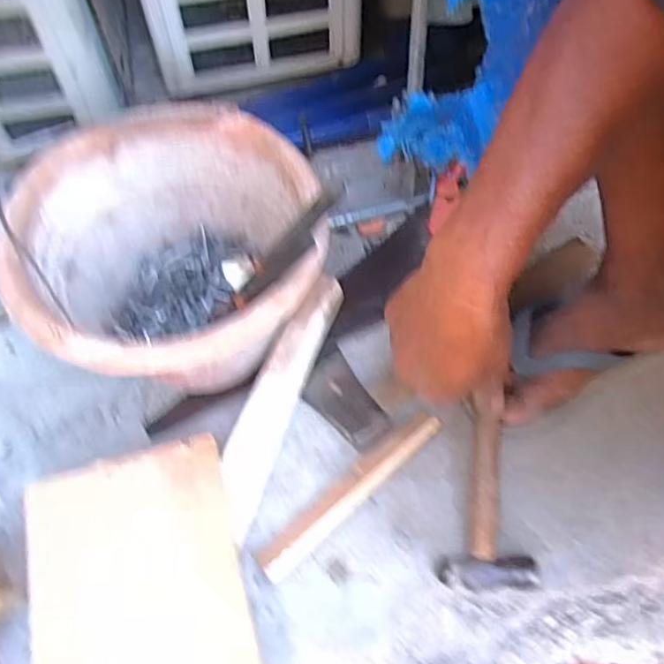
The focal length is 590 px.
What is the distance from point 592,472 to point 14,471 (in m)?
0.526

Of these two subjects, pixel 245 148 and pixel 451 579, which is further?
pixel 245 148

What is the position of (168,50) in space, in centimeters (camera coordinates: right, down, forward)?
(-19.2, -33.1, 71.9)

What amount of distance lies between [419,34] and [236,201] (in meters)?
0.225

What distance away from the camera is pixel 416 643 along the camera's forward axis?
1.561 ft

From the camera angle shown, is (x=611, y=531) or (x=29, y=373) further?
(x=29, y=373)

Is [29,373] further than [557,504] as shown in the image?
Yes

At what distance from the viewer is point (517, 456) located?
0.539m

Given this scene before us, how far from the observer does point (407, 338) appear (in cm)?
39.7

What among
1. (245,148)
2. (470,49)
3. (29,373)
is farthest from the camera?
(470,49)

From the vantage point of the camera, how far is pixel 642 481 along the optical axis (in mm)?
535

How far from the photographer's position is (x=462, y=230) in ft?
1.161

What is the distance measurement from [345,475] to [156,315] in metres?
0.238

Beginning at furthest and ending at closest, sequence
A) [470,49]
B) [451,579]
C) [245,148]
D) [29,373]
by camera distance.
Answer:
[470,49] > [29,373] > [245,148] > [451,579]

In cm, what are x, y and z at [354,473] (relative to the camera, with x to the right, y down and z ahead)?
(2.0, 12.6, 52.5)

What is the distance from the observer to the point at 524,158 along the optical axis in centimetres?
33.1

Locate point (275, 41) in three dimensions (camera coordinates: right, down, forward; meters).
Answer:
(-0.066, -0.347, 0.725)

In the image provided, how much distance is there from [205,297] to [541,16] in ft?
1.277

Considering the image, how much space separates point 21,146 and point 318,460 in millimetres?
483

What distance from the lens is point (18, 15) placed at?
576 millimetres

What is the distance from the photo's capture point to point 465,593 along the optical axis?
48.8 cm

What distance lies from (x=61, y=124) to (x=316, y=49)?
312mm

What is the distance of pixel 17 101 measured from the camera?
0.641 metres
